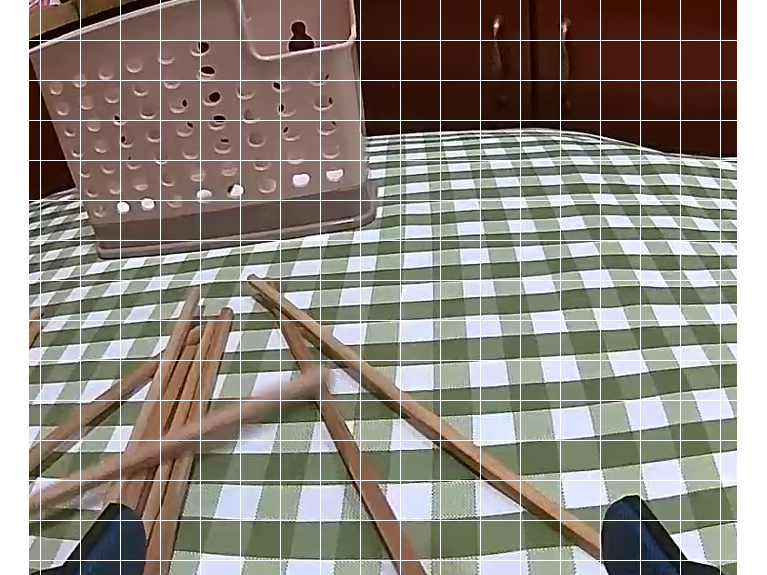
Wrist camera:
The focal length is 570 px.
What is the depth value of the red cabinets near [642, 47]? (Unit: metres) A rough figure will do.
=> 0.50 m
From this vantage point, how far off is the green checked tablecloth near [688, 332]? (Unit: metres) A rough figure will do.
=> 0.22 m
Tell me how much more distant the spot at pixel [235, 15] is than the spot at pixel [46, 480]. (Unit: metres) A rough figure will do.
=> 0.06 m
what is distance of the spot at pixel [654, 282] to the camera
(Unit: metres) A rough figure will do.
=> 0.25 m
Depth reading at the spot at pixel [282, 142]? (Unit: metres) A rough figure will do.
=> 0.29 m
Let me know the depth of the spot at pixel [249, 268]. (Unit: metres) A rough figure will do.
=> 0.30 m
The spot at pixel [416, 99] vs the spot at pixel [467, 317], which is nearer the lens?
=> the spot at pixel [467, 317]
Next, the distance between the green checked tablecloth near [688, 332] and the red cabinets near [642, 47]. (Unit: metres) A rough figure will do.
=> 0.41 m
